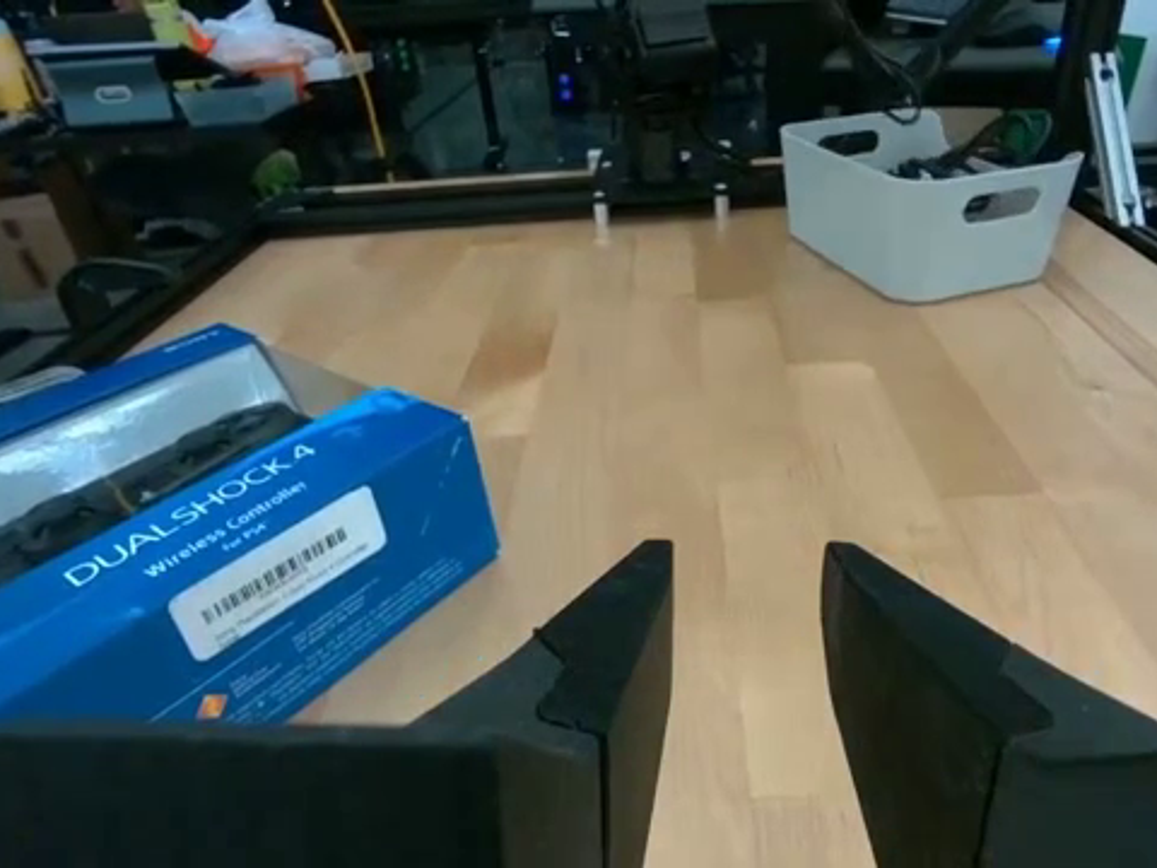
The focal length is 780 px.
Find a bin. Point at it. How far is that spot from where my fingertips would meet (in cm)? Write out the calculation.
Where the fingertips would meet: at (749, 578), depth ≈ 11.0 cm
Bin: at (936, 218), depth ≈ 46.8 cm
Forward = object depth - fingertip depth = 46.8 - 11.0 = 35.8 cm
Right of the fingertips ≈ 14.6 cm
Down from the fingertips ≈ -15.4 cm
Straight-line distance = √(forward² + right² + down²) = √(35.8² + 14.6² + (-15.4)²) = 41.6 cm
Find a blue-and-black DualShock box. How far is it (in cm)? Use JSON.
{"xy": [165, 567], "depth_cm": 22.5}
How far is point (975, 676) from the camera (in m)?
0.067
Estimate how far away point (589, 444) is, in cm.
39.4
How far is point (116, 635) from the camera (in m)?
0.207
